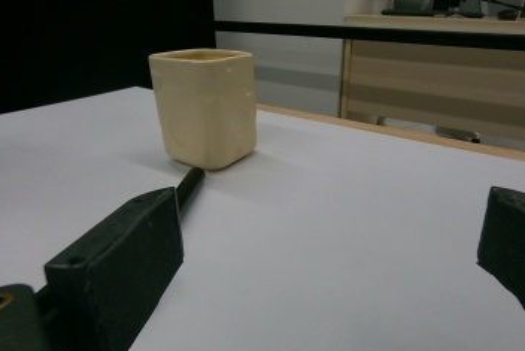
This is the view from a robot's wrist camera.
(1) Depth reading at the cup at (203, 78)?
A) 464 mm B) 286 mm
Solution: B
(2) Tell me the width of the cup at (203, 78) in the real world.
A) 44 mm B) 209 mm C) 96 mm
Solution: C
